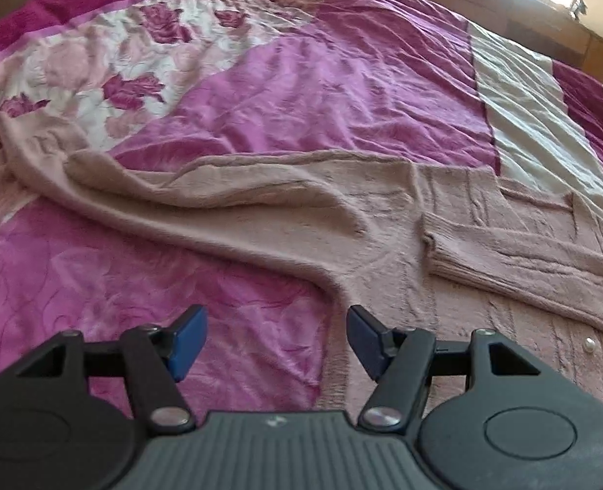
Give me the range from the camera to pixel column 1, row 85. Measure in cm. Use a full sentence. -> The distance from the camera to pixel column 1, row 85 is 30.1 centimeters.
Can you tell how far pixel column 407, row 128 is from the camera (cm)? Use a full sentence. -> The camera's distance to pixel column 407, row 128 comes out to 44.5 centimeters.
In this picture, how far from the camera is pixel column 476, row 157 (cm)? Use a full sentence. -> From where the picture was taken, pixel column 476, row 157 is about 43.7 centimeters away.
